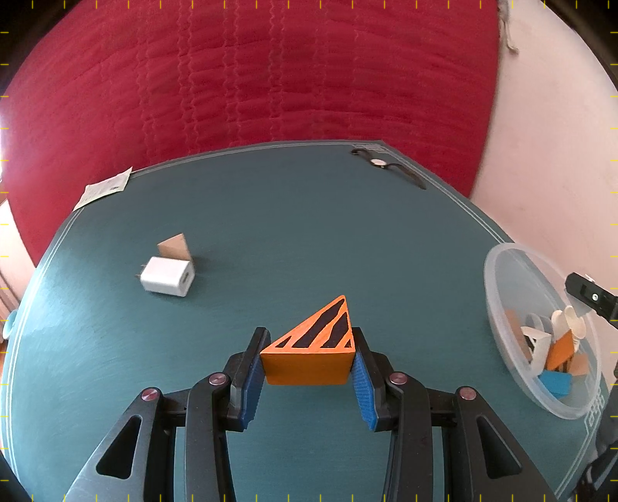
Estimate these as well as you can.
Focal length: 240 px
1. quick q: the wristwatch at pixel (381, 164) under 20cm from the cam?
no
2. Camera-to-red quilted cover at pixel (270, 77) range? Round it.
39cm
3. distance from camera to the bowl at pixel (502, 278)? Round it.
21cm
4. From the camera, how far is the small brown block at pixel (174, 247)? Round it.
19cm
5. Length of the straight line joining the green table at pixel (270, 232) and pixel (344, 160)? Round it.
27cm
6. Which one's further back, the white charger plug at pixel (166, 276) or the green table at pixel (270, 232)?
the green table
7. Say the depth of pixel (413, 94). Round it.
48cm
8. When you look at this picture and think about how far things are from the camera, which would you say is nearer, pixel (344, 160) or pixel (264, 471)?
pixel (264, 471)
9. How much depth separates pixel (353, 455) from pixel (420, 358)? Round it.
5cm
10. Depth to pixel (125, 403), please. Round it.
11cm
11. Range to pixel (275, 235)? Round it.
25cm
